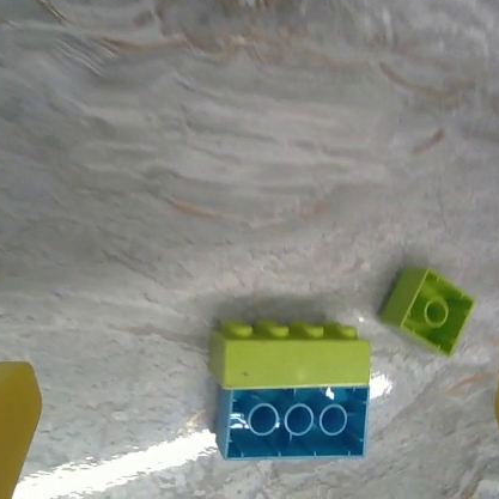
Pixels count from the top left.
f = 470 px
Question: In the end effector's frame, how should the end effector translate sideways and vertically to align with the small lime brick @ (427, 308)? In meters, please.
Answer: 0.080 m right / 0.070 m down.

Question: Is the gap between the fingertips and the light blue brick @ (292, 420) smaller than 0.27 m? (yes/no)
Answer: Yes.

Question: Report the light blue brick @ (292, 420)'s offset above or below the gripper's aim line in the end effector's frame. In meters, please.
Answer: 0.098 m down.

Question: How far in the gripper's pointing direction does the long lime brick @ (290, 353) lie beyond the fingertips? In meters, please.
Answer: About 0.078 m.

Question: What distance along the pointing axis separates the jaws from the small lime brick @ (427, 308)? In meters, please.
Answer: About 0.120 m.

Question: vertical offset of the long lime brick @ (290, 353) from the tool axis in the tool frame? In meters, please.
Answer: 0.062 m down.

